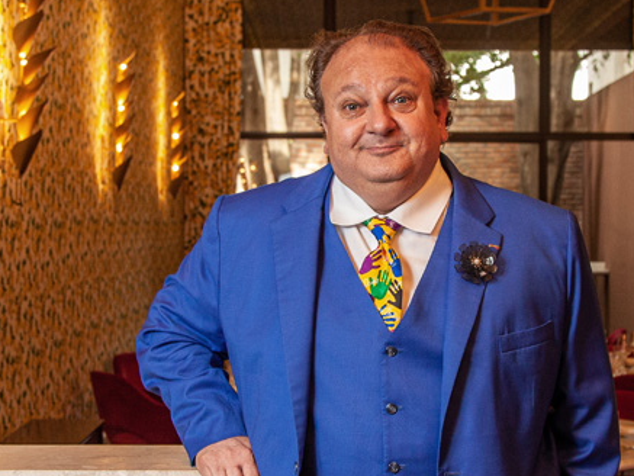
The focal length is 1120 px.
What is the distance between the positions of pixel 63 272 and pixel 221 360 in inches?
158

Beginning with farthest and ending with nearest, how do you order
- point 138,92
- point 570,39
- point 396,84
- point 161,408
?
point 570,39, point 138,92, point 161,408, point 396,84

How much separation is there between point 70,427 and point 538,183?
18.5 ft

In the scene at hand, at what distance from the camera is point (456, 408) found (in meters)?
1.60

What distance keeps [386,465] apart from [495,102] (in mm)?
8307

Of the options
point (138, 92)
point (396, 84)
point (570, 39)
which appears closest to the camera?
point (396, 84)

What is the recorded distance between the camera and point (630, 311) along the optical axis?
9.53 m

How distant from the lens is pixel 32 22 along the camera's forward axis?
5.03 meters

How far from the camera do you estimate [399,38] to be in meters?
1.72

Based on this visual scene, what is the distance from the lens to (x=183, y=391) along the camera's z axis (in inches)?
68.8

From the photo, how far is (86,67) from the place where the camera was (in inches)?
247

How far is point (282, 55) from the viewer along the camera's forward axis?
9.75 meters

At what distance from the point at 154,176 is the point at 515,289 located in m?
6.82

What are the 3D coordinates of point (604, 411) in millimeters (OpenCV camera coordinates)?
(459, 277, 1755)

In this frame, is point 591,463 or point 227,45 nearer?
point 591,463

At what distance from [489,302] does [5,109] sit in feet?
11.9

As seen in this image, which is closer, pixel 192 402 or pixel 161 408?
pixel 192 402

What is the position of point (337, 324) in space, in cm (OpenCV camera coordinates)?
(3, 13, 167)

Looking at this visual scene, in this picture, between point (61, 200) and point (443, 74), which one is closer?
point (443, 74)

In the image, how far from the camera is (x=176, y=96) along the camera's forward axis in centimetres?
922

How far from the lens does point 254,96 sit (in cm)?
975

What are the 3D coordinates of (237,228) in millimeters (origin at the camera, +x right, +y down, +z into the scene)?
(-124, -14, 1789)

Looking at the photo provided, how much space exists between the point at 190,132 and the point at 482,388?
8241 millimetres
